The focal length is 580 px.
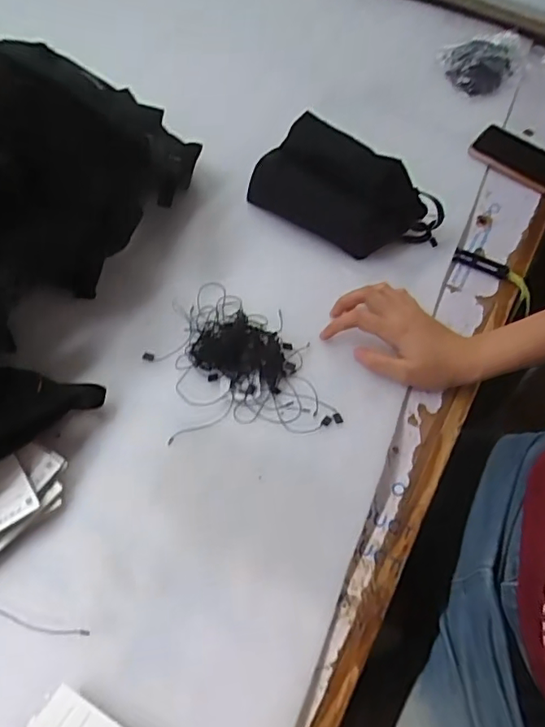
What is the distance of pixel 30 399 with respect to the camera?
18.26 inches

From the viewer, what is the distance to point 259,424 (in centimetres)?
52.2

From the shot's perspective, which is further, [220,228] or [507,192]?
[507,192]

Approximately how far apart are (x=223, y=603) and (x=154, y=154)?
1.444 feet

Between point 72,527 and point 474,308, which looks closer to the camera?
point 72,527

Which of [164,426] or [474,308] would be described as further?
[474,308]

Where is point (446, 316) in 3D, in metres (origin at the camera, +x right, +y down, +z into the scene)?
(0.190, -0.051, 0.631)

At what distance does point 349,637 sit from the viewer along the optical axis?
43.7 cm

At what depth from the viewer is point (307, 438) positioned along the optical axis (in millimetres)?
514

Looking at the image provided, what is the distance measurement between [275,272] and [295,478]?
244 millimetres

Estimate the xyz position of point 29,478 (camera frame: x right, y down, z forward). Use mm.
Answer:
(-193, 91, 458)

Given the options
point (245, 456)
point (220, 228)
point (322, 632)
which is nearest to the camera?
point (322, 632)

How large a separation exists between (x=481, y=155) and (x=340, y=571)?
0.608 metres

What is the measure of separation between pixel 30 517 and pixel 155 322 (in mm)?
219

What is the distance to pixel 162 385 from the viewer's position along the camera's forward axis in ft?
1.763

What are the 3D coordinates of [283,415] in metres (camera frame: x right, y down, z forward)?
(0.010, 0.047, 0.529)

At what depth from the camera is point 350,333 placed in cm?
57.3

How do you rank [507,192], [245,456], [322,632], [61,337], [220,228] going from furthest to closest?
[507,192], [220,228], [61,337], [245,456], [322,632]

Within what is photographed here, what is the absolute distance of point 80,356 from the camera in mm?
546

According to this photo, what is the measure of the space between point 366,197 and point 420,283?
0.119 meters

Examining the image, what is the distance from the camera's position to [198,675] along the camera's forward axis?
409 millimetres

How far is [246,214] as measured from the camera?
67.8 cm

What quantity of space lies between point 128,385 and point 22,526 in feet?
0.496
